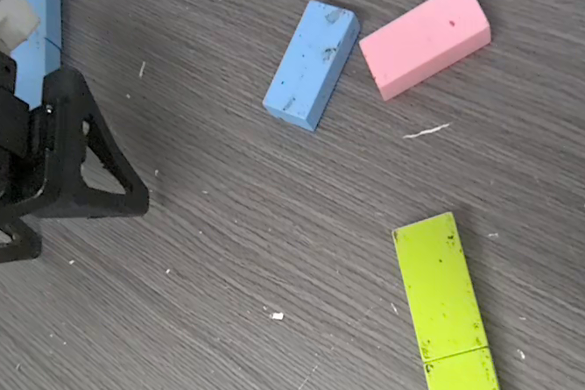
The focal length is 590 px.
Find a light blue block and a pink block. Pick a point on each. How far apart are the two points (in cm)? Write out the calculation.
Light blue block: at (327, 30), depth ≈ 31.5 cm
Pink block: at (444, 30), depth ≈ 29.3 cm
Difference across the image ≈ 5.9 cm
Depth difference = 31.5 − 29.3 = 2.2 cm
Straight-line distance = √(difference across the image² + depth difference²) = √(5.9² + 2.2²) = 6.3 cm
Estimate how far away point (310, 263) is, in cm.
30.8
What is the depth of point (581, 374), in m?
0.254
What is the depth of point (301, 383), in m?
0.295
